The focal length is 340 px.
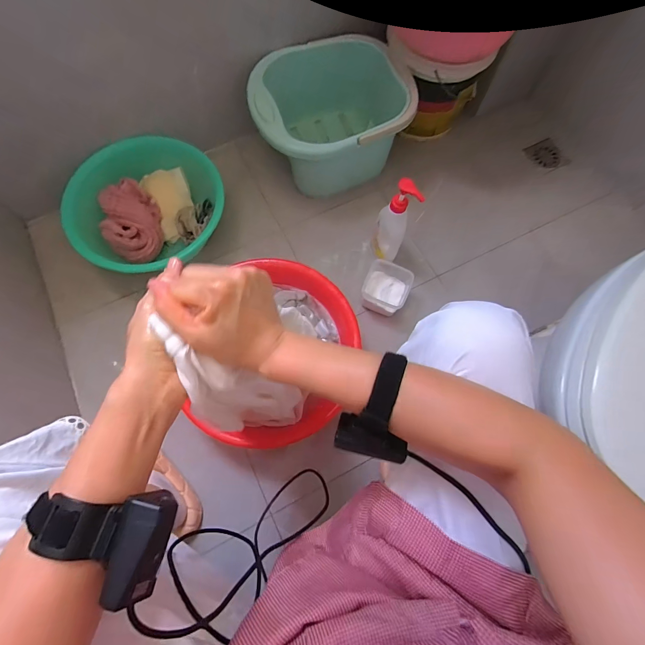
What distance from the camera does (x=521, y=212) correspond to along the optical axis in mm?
916

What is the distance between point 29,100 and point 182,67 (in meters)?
0.333

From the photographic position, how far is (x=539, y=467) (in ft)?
0.742

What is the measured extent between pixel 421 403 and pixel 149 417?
0.735 ft

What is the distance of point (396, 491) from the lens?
14.33 inches

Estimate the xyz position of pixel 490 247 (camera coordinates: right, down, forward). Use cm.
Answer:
(43.9, -19.7, 88.1)

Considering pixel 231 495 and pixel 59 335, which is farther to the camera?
pixel 59 335

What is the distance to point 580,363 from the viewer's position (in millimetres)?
397

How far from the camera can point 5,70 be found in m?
0.653

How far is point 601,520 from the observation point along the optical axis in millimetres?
195

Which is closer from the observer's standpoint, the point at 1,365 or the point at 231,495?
the point at 1,365

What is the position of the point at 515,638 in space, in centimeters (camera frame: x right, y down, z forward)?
(17.3, 28.2, 30.1)

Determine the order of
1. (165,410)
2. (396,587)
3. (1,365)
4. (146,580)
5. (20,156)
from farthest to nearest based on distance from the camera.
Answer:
(20,156) > (1,365) > (396,587) > (165,410) > (146,580)

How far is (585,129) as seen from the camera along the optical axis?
1054 mm

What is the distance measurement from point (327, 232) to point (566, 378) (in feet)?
2.124

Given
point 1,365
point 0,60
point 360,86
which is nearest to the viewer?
point 1,365

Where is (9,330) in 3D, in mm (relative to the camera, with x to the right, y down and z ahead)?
(-600, 15, 645)

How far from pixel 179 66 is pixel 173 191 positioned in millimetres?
288

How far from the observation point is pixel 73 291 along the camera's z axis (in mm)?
862

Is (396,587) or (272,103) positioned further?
(272,103)

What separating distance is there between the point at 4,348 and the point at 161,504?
1.945ft

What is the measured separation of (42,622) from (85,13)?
3.216 ft

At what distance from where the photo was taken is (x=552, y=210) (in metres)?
0.930
